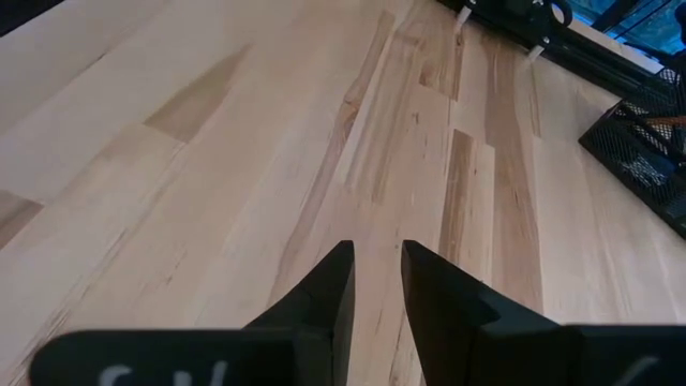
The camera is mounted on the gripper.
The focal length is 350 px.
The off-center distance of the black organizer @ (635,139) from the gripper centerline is 28.7cm right.
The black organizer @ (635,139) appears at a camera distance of 36.1cm.
